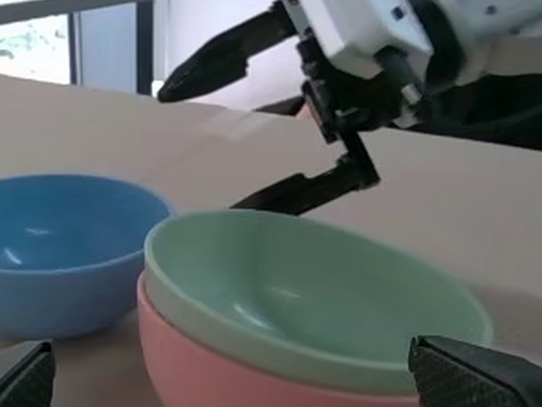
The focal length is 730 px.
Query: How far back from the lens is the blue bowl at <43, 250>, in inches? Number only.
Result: 17.0
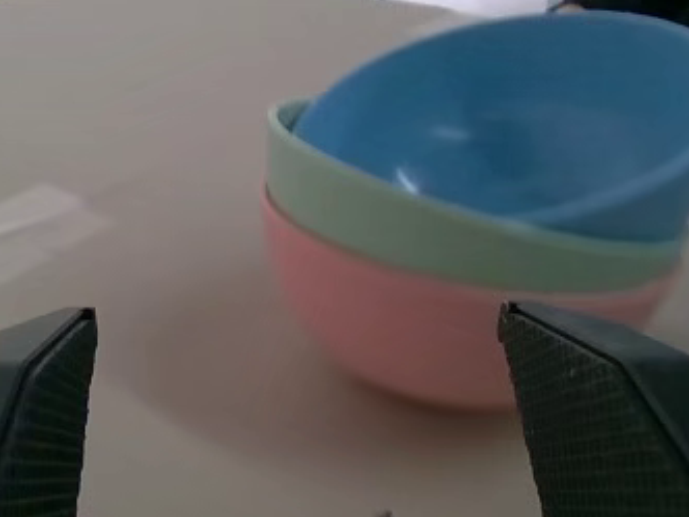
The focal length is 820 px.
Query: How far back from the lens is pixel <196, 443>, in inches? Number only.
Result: 10.1
